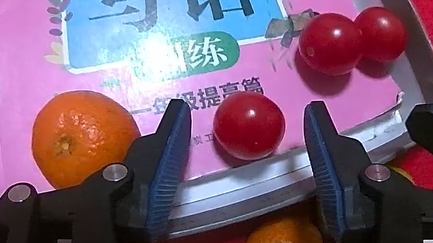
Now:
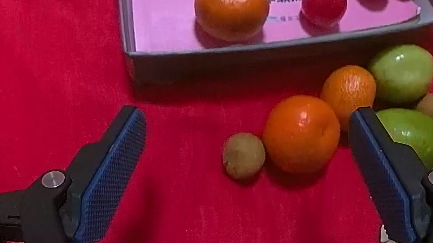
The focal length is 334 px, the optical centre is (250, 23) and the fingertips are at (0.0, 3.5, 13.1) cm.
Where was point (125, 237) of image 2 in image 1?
out of view
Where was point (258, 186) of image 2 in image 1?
out of view
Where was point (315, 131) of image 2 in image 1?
out of view
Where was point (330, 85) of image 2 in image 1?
out of view
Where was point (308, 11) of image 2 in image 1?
[224, 137]
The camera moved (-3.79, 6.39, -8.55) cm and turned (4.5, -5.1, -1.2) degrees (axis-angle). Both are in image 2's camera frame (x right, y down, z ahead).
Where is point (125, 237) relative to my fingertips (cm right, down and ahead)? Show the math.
In image 1: out of view, so can't triangulate
Depth by eye ≈ 13.1 cm
Right of the camera ≈ -6.2 cm
Down from the camera ≈ 10.6 cm
From the fingertips = (right, down, depth) − fingertips = (-6.2, 10.6, 13.1) − (0.0, 3.5, 13.1) = (-6.2, 7.1, 0.0) cm
Would closing now pinch that exact spot? no
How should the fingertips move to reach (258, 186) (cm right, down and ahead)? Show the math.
In image 1: out of view, so can't triangulate
Depth by eye ≈ 16.3 cm
Right of the camera ≈ 0.4 cm
Down from the camera ≈ 8.7 cm
From the fingertips = (right, down, depth) − fingertips = (0.4, 8.7, 16.3) − (0.0, 3.5, 13.1) = (0.4, 5.2, 3.2) cm
Would closing now pinch that exact spot? no
